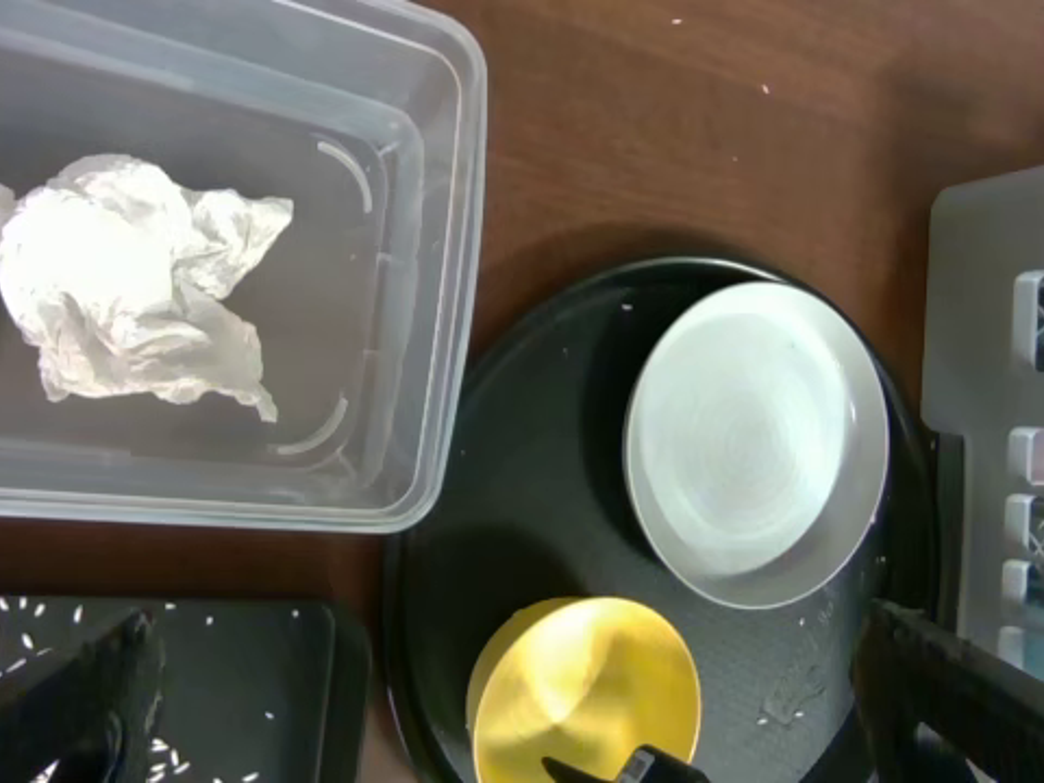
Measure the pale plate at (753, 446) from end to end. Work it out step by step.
Physical span ~ 18.7 cm
Edges: (755, 283), (755, 610)
Apparent span = 610 - 283 = 327 px
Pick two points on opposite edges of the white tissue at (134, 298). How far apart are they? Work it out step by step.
Physical span ~ 9.2 cm
Edges: (125, 395), (148, 164)
Apparent span = sqrt((148 - 125)**2 + (395 - 164)**2) = 232 px
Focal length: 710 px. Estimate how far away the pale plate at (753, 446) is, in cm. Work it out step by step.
Depth = focal length * physical span / apparent span = 710 * 18.7 / 327 = 40.6 cm
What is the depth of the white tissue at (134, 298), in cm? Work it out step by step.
Depth = focal length * physical span / apparent span = 710 * 9.2 / 232 = 28.2 cm
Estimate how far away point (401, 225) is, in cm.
34.3
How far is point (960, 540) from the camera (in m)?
0.449
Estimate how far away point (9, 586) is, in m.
0.288
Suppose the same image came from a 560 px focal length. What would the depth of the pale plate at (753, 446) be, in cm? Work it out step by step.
Depth = focal length * physical span / apparent span = 560 * 18.7 / 327 = 32.0 cm
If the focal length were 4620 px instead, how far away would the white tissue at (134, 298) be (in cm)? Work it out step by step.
Depth = focal length * physical span / apparent span = 4620 * 9.2 / 232 = 183.2 cm
